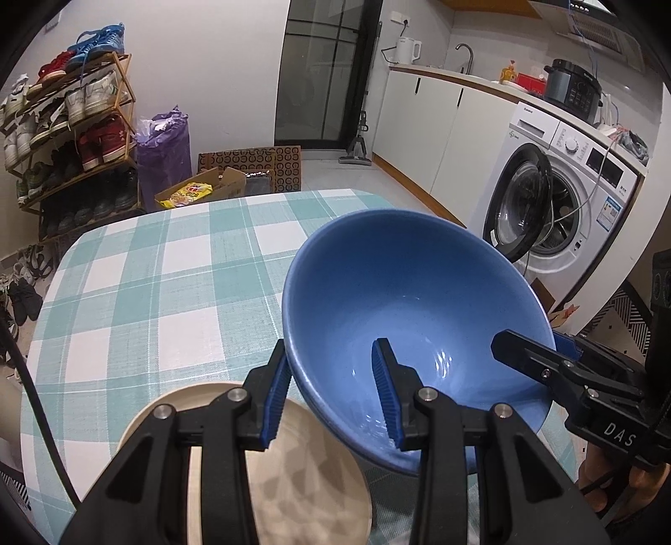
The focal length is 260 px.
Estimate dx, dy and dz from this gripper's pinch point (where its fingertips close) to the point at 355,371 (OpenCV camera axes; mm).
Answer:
(14, 25, 26)

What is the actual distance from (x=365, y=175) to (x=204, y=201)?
1.34 metres

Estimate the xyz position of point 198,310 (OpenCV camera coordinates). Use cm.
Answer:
(-15.9, 3.8, 27.2)

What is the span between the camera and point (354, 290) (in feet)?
0.59

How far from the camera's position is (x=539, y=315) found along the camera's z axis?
0.13 m

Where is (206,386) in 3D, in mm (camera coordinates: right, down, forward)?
(-102, 87, 176)

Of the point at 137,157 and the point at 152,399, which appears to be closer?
the point at 152,399

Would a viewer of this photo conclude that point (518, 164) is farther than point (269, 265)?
Yes

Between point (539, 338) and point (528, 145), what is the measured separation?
882mm

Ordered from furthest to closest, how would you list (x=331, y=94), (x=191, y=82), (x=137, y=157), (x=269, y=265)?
1. (x=331, y=94)
2. (x=191, y=82)
3. (x=137, y=157)
4. (x=269, y=265)

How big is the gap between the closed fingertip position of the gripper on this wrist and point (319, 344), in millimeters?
14

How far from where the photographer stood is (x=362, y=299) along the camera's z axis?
0.18 meters

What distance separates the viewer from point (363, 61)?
137.0cm

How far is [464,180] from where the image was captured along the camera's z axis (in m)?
1.20

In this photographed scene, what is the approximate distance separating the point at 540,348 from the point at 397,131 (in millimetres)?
1905

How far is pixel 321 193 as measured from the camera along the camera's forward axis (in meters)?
0.51

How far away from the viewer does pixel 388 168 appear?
1.83 meters

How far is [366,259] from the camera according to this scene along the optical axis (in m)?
0.18

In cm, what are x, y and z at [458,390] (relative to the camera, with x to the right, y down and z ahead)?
(9.0, 8.1, 15.7)

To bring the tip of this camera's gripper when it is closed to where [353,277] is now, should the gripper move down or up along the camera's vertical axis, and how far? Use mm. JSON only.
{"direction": "up", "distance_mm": 35}

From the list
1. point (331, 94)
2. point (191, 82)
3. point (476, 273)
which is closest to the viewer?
point (476, 273)

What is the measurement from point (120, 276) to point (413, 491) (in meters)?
0.44

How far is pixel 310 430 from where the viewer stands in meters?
0.18

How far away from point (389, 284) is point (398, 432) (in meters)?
0.14

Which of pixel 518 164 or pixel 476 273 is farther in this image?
pixel 518 164

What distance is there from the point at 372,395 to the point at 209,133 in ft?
3.96

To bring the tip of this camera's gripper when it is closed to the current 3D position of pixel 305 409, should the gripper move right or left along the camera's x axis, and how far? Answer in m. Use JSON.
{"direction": "left", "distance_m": 0.021}
